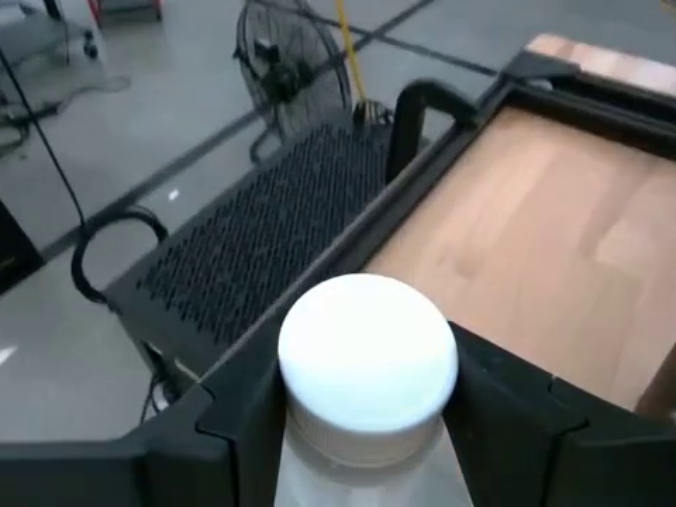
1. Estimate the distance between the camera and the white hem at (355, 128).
Not found.
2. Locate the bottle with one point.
(368, 358)
